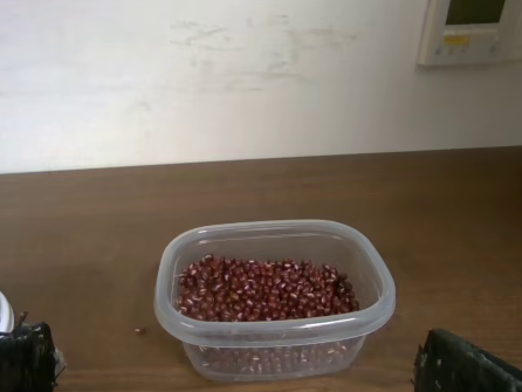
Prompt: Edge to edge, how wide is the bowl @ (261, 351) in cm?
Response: 15.3 cm

